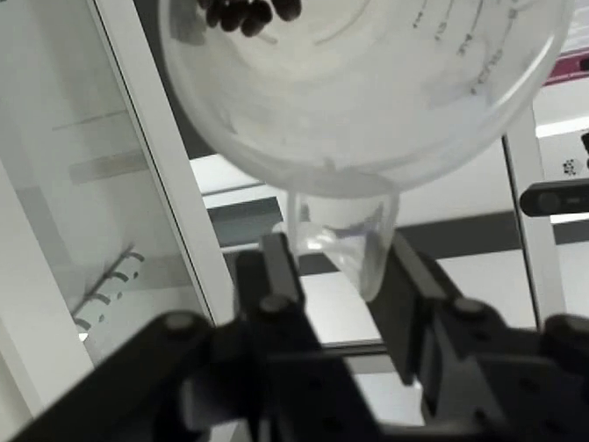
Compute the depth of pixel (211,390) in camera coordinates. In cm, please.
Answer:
approx. 12.0 cm
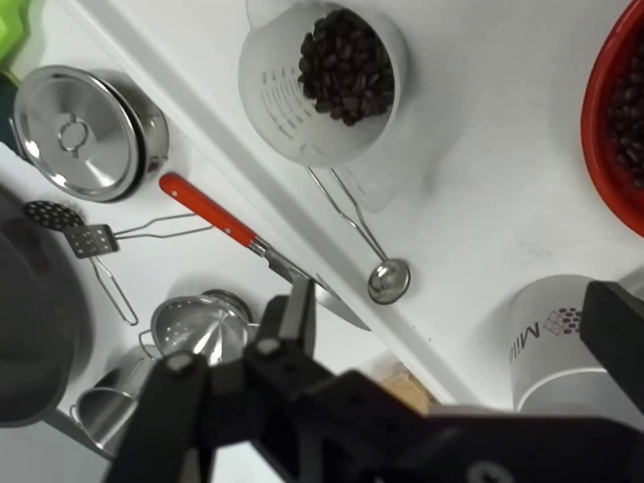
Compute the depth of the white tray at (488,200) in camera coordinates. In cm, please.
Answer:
approx. 32.7 cm
